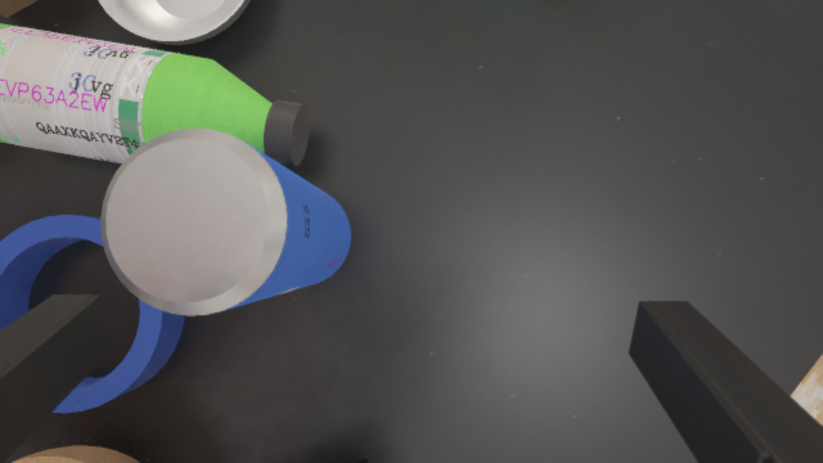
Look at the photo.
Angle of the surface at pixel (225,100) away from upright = 58°
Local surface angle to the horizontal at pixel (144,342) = 0°
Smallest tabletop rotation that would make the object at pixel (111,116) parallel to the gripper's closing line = 10°
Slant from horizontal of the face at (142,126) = 27°
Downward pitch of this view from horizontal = 87°
